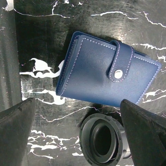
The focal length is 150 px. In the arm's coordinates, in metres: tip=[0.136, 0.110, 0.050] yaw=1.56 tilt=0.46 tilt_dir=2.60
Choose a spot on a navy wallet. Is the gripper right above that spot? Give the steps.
Navy wallet: at (98, 69)
Spot straight below the gripper: (73, 92)
Error right in the picture ≈ 0.027 m
Error up in the picture ≈ 0.026 m
Picture right, in the arm's axes = (cos(yaw), sin(yaw)) = (cos(1.56), sin(1.56)) = (0.011, 1.000)
Picture up, in the arm's axes = (-sin(yaw), cos(yaw)) = (-1.000, 0.011)
Move = error right × picture right + error up × picture up = 0.027 × (0.011, 1.000) + 0.026 × (-1.000, 0.011) = (-0.026, 0.027) m
Target = tip + move = (0.136, 0.110) + (-0.026, 0.027) = (0.110, 0.137) m
Distance to move = √((-0.026)² + 0.027²) = 0.037 m
Lined up (within 0.02 m)? 0.037 ≥ 0.02, so no
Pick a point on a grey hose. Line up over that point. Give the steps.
Grey hose: at (103, 140)
Spot straight below the gripper: (73, 92)
Error right in the picture ≈ 0.038 m
Error up in the picture ≈ -0.074 m
Picture right, in the arm's axes = (cos(yaw), sin(yaw)) = (cos(1.56), sin(1.56)) = (0.011, 1.000)
Picture up, in the arm's axes = (-sin(yaw), cos(yaw)) = (-1.000, 0.011)
Move = error right × picture right + error up × picture up = 0.038 × (0.011, 1.000) + (-0.074) × (-1.000, 0.011) = (0.074, 0.037) m
Target = tip + move = (0.136, 0.110) + (0.074, 0.037) = (0.210, 0.147) m
Distance to move = √(0.074² + 0.037²) = 0.083 m
Lined up already (within 0.02 m)? 0.083 ≥ 0.02, so no
